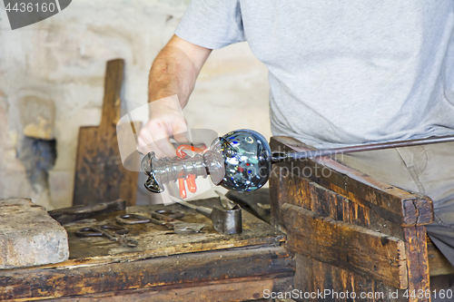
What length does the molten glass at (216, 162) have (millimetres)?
close to 199 mm
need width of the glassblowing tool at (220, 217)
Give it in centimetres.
Roughly 7.0 cm.
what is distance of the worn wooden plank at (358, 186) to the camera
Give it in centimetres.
123.8 cm from the camera.
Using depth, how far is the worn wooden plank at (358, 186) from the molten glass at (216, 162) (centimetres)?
About 27.7 cm.
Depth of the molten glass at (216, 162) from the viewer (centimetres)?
Approximately 111.6 cm.
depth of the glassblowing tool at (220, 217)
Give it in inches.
Roughly 57.8 in from the viewpoint.
